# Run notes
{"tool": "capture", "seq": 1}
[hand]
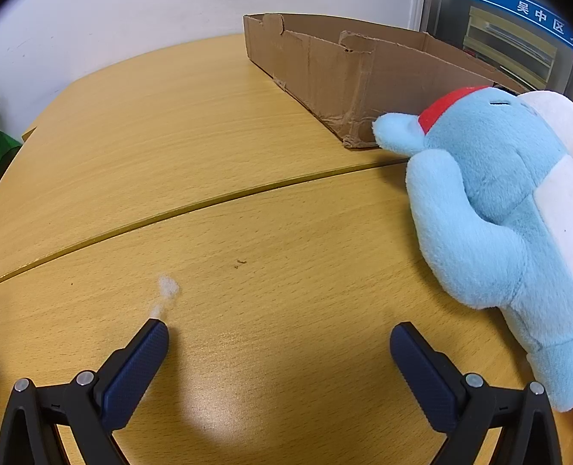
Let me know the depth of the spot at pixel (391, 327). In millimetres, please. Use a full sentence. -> Relative to the camera, the spot at pixel (391, 327) sits at a depth of 117 mm.
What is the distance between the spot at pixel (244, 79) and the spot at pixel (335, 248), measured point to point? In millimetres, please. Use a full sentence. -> The direct distance between the spot at pixel (244, 79) and the spot at pixel (335, 248) works out to 279 mm.
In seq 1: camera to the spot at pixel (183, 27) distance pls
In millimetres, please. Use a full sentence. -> The z-distance from the camera to the spot at pixel (183, 27) is 568 mm.
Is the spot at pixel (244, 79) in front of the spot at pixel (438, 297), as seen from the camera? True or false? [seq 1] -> false
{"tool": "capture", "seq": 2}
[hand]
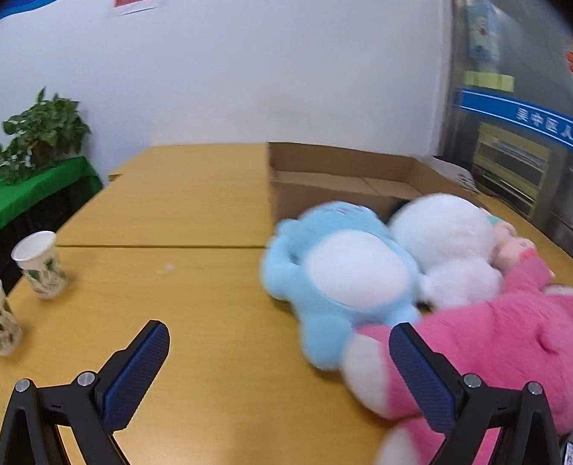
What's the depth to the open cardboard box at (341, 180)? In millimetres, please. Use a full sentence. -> From the lens, the open cardboard box at (341, 180) is about 654 mm away.
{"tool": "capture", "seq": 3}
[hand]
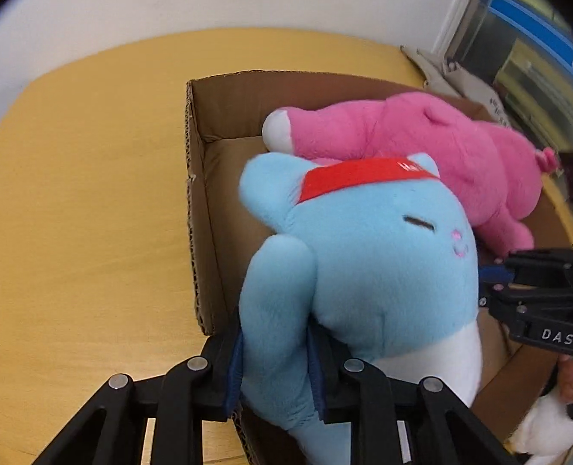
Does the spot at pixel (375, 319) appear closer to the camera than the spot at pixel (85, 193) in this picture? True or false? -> true
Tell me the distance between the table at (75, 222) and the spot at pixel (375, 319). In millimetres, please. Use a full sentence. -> A straight line from the table at (75, 222) to the spot at pixel (375, 319) would be 263 mm long.
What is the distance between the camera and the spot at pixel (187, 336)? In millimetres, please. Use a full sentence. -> The depth at the spot at pixel (187, 336) is 168 mm.
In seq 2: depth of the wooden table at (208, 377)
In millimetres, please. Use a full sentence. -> Measured from the camera, the wooden table at (208, 377) is 188 mm away.
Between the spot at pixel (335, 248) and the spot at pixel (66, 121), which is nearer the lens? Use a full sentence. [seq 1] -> Of the spot at pixel (66, 121) and the spot at pixel (335, 248), the one in front from the camera's view is the spot at pixel (335, 248).
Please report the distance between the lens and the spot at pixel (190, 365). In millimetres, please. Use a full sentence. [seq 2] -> The spot at pixel (190, 365) has a depth from the camera of 195 mm.
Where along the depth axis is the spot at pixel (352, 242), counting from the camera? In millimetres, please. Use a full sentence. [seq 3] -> From where the picture was taken, the spot at pixel (352, 242) is about 90 mm away.
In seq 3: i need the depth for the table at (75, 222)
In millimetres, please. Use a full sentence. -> The z-distance from the camera to the table at (75, 222) is 195 mm.
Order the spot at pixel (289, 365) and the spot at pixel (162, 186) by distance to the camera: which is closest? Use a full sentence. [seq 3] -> Of the spot at pixel (289, 365) and the spot at pixel (162, 186), nearest the camera position is the spot at pixel (289, 365).
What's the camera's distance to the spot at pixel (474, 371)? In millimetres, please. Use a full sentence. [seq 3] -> The spot at pixel (474, 371) sits 81 mm from the camera.
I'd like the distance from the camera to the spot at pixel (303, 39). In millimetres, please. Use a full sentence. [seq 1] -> From the lens, the spot at pixel (303, 39) is about 183 mm away.
